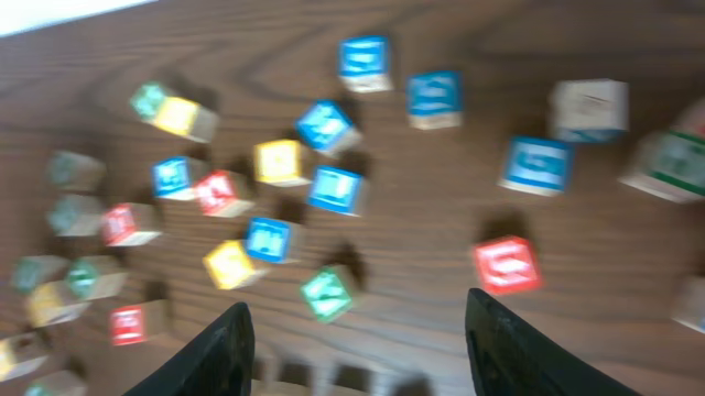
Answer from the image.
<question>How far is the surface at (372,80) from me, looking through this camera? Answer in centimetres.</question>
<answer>27.3</answer>
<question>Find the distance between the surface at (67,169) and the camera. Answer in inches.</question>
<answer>13.6</answer>
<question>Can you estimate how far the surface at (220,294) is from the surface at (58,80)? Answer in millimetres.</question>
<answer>326</answer>
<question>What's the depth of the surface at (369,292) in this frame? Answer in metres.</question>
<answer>0.274</answer>
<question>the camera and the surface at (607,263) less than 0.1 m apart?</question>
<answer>Nope</answer>
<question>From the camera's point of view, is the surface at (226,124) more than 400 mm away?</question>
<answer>Nope</answer>
